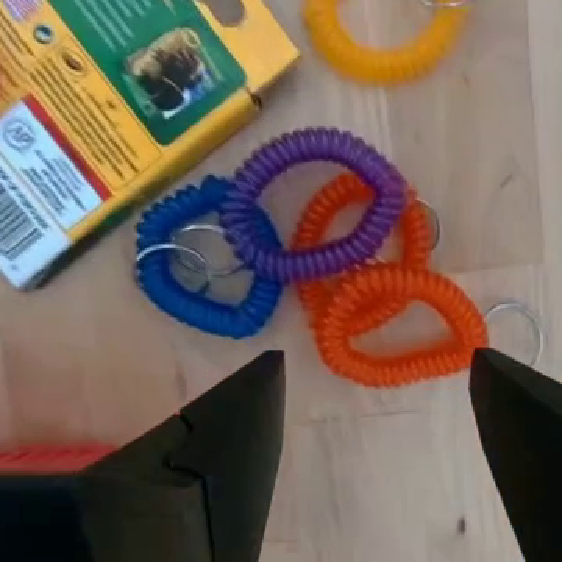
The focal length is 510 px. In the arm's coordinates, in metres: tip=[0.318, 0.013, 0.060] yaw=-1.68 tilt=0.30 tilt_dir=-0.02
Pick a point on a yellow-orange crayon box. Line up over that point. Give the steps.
Yellow-orange crayon box: at (135, 80)
Spot straight below the gripper: (365, 331)
Gap right in the image ≈ -0.070 m
Gap up in the image ≈ 0.076 m
Image right, in the arm's axes = (cos(yaw), sin(yaw)) = (cos(-1.68), sin(-1.68)) = (-0.109, -0.994)
Image up, in the arm's axes = (-sin(yaw), cos(yaw)) = (0.994, -0.109)
Move = gap right × image right + gap up × image up = -0.070 × (-0.109, -0.994) + 0.076 × (0.994, -0.109) = (0.083, 0.061) m
Target = tip + move = (0.318, 0.013) + (0.083, 0.061) = (0.401, 0.074) m
Distance to move = √(0.083² + 0.061²) = 0.103 m
Lined up before moving (within 0.02 m)? 0.103 ≥ 0.02, so no
